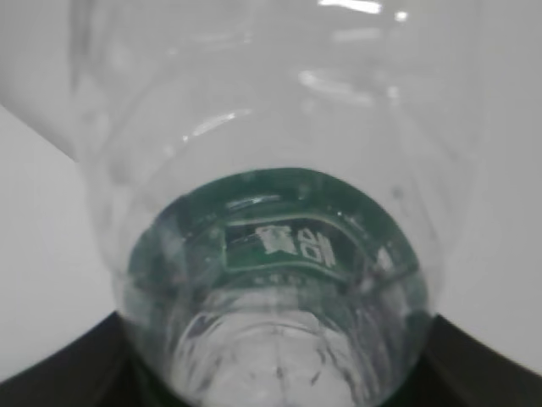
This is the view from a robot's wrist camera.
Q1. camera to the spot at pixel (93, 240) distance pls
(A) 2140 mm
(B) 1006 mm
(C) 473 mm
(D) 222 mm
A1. C

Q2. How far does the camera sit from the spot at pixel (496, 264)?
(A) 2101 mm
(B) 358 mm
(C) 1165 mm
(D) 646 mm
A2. B

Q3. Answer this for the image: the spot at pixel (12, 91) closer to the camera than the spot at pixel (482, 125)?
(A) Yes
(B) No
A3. B

